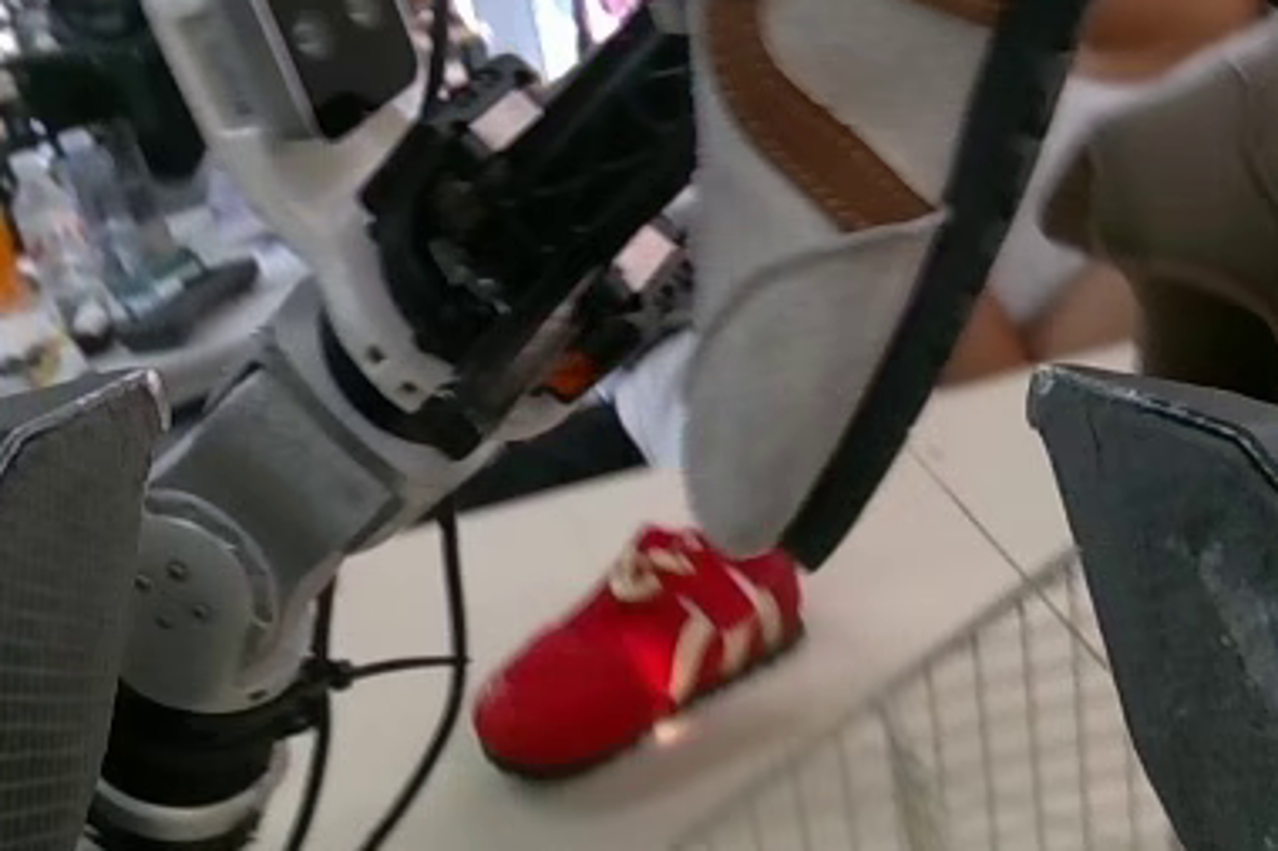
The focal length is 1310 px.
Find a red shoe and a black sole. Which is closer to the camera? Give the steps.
Red shoe: pixel (684, 620), depth ≈ 55.8 cm
Black sole: pixel (990, 183), depth ≈ 18.2 cm
Depths: 18.2 < 55.8
Closer: black sole
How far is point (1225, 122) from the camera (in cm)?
22.6
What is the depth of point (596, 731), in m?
0.539
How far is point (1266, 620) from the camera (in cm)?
7.2
